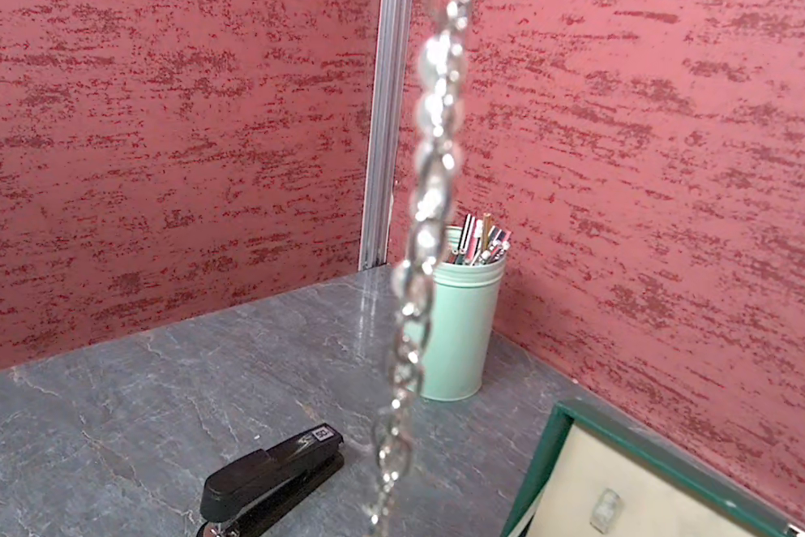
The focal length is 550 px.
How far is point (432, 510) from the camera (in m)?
0.481
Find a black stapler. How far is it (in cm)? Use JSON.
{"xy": [251, 492], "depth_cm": 42.9}
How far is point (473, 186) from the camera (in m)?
0.770
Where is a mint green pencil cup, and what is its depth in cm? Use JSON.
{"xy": [468, 283], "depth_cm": 55.4}
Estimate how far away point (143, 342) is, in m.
0.682
